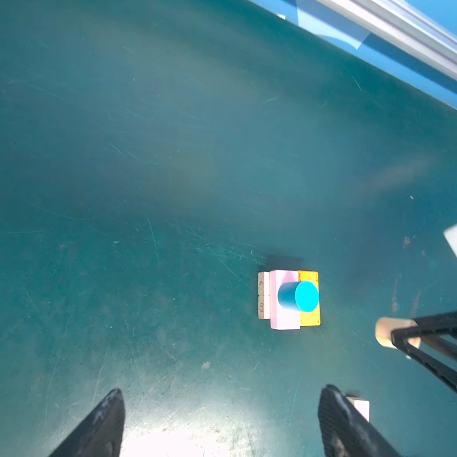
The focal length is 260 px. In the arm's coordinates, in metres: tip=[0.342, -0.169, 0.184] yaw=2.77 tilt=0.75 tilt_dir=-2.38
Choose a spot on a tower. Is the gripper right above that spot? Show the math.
Tower: pixel (290, 301)
Where the gripper would land: (154, 337)
Error right in the image ~ 0.128 m
Error up in the image ~ 0.032 m
Image right, in the arm's axes = (cos(yaw), sin(yaw)) = (cos(2.77), sin(2.77)) = (-0.932, 0.363)
Image up, in the arm's axes = (-sin(yaw), cos(yaw)) = (-0.363, -0.932)
Move = error right * image right + error up * image up = 0.128 * (-0.932, 0.363) + 0.032 * (-0.363, -0.932) = (-0.131, 0.017) m
Target = tip + move = (0.342, -0.169) + (-0.131, 0.017) = (0.211, -0.152) m
Length of the move = sqrt((-0.131)**2 + 0.017**2) = 0.132 m
Lined up (within 0.02 m)? 0.132 >= 0.02, so no
